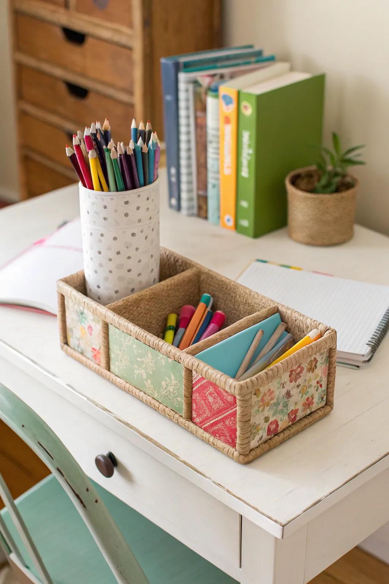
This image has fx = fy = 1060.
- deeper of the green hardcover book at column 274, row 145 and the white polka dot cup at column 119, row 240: The green hardcover book
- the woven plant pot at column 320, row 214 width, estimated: 0.10 m
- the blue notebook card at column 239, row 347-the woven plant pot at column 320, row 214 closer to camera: The blue notebook card
